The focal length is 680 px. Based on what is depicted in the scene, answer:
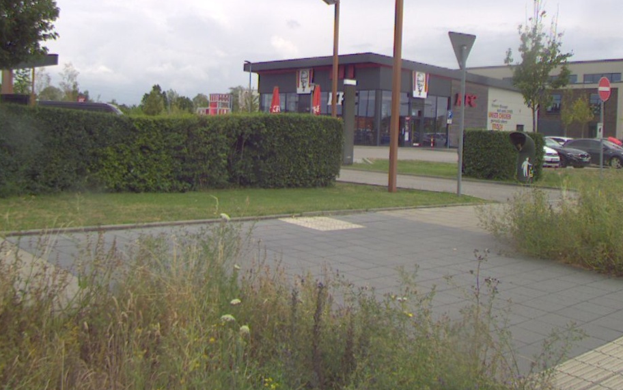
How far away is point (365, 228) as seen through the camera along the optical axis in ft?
29.8

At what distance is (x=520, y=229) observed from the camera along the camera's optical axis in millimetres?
8088

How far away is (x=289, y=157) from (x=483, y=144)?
324 inches

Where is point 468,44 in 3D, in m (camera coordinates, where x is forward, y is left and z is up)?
(13.93, -3.18, 2.96)

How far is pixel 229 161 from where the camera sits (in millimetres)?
13654

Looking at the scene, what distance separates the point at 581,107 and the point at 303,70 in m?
25.2

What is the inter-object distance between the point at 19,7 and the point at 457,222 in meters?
6.85

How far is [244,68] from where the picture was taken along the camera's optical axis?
2318 inches

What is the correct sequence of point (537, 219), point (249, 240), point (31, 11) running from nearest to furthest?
point (249, 240) → point (537, 219) → point (31, 11)

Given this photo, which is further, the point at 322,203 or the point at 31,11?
the point at 322,203

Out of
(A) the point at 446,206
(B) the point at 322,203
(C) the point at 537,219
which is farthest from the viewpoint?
(A) the point at 446,206

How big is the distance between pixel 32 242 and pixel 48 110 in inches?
178

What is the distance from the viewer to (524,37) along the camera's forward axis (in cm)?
2107

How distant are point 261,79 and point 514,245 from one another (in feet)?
173

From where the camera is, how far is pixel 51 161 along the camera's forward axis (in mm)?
10835

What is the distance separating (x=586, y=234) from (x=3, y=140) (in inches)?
324

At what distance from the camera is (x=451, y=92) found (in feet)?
183

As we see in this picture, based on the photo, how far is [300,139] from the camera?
14113 millimetres

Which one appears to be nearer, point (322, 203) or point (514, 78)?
point (322, 203)

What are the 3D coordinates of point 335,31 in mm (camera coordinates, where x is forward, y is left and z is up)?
(25190, -873, 5909)

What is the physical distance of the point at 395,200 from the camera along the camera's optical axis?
39.9 ft

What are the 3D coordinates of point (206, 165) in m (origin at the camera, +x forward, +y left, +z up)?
(12.97, 2.03, 0.54)

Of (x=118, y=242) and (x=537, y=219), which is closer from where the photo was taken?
(x=118, y=242)
